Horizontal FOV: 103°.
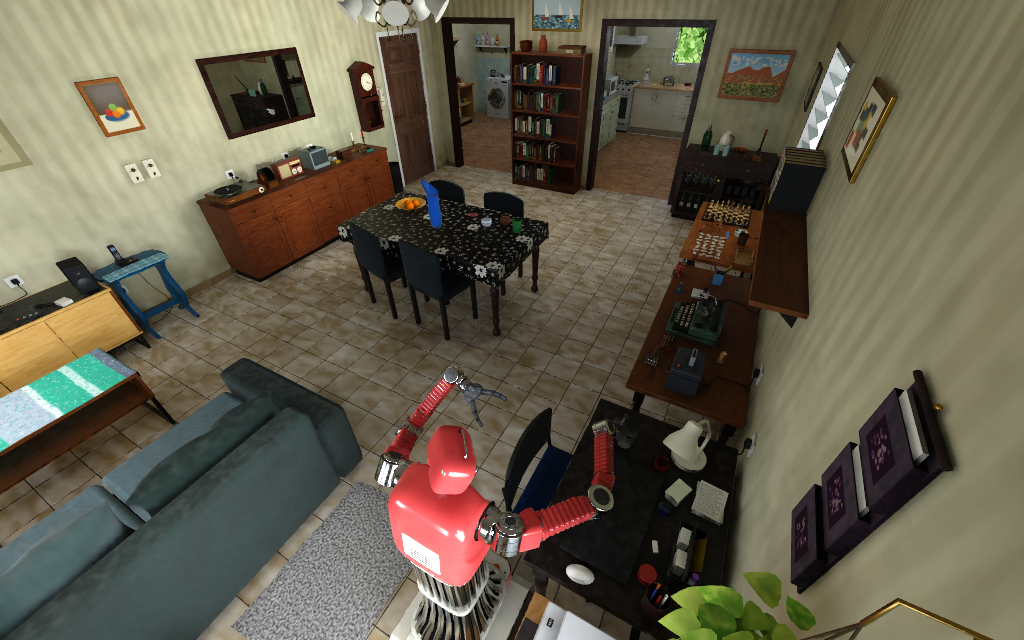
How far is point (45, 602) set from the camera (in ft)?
5.011

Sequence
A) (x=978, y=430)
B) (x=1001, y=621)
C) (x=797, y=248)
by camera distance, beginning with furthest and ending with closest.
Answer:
(x=797, y=248)
(x=978, y=430)
(x=1001, y=621)

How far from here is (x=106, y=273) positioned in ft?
11.305

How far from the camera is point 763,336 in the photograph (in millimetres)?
2398

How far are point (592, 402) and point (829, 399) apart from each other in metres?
2.040

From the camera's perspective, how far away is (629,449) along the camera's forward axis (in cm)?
192.3

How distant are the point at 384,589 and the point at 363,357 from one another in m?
1.868

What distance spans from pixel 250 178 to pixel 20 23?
1.812 meters

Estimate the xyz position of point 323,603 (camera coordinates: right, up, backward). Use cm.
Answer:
(-96.8, -145.6, -211.4)

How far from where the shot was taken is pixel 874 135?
4.829ft

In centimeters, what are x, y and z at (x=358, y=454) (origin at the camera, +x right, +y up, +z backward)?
(-99.1, -86.8, -265.8)

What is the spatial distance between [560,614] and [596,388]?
1984mm

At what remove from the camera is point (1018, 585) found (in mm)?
454

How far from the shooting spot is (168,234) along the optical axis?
3.986 meters

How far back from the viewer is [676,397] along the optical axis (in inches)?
85.48

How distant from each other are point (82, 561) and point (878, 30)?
13.801 feet

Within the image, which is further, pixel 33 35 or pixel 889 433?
pixel 33 35

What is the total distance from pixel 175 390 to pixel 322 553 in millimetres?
2034

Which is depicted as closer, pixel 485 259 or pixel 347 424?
pixel 347 424

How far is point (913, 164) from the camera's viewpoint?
1094 mm

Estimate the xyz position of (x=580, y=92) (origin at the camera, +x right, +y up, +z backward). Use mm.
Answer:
(940, 3123, -5653)

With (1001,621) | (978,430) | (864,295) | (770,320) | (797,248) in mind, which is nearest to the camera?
(1001,621)

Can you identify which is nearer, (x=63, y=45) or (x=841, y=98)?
(x=841, y=98)
